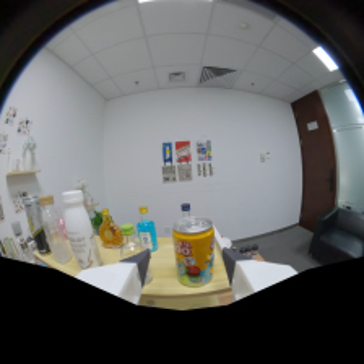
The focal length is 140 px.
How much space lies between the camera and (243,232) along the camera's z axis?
6.824 feet

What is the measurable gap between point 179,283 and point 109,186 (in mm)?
2112

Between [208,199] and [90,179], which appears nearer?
[90,179]

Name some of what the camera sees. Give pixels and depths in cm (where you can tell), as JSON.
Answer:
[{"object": "amber bottle", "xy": [109, 230], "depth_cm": 27.6}, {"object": "blue bottle", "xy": [146, 230], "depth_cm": 26.6}, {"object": "clear bottle", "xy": [49, 236]}, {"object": "dark door", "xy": [313, 166]}, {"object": "dark bottle", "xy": [33, 231]}, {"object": "blue-capped bottle", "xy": [186, 212], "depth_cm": 27.7}]

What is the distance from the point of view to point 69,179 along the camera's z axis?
3.769 ft

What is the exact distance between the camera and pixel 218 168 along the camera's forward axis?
1.99 metres

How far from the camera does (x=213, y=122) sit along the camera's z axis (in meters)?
1.94

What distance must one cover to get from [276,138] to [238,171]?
1008 mm

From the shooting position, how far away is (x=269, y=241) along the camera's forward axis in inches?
75.29

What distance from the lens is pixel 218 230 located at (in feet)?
6.76

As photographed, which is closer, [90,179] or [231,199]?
[90,179]

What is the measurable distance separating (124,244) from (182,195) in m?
1.83

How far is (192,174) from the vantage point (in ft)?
6.52

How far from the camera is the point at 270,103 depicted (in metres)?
1.92

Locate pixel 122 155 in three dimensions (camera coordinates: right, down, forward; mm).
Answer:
(-877, -412, 1946)

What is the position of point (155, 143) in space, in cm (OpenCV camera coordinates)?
(-38.3, -55.9, 194.6)

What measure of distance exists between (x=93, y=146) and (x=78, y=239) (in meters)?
1.93
